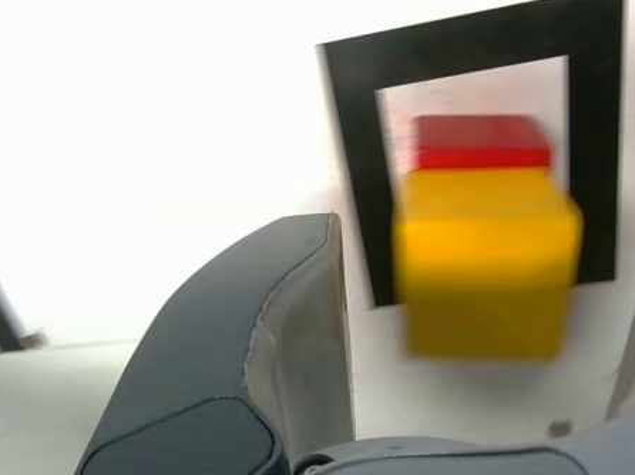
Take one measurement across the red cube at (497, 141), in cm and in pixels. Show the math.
Real size: about 4.0 cm
Edges: (416, 143), (548, 140)
Size in the image = sqrt((548 - 416)^2 + (143 - 140)^2) = 132 px
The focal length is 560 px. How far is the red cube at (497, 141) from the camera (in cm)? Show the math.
Distance = focal length * real size / size in the image = 560 * 4.0 / 132 = 17.0 cm
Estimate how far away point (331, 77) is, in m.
0.192
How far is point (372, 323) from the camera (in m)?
0.239
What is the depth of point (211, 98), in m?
0.201
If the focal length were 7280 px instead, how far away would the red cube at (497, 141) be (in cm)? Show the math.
Distance = focal length * real size / size in the image = 7280 * 4.0 / 132 = 220.6 cm
